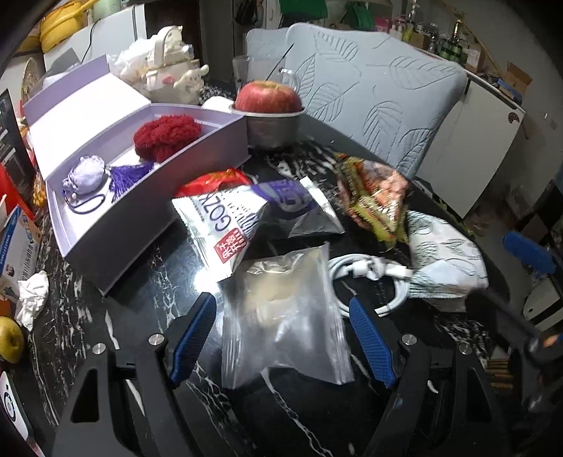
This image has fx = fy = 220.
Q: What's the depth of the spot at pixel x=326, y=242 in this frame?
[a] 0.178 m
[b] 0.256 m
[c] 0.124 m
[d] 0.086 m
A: [a] 0.178 m
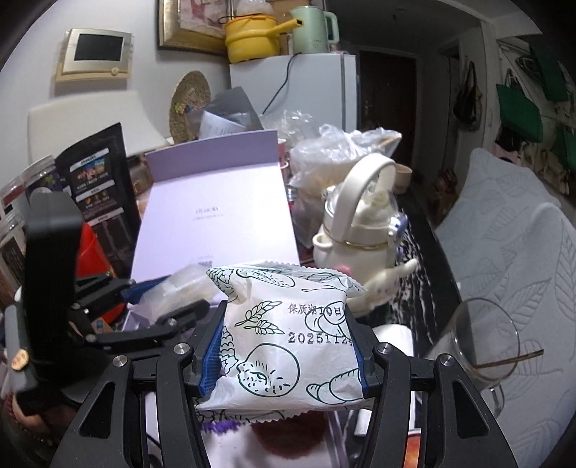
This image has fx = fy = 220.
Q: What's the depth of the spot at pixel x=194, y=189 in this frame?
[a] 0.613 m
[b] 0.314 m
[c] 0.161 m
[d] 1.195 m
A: [b] 0.314 m
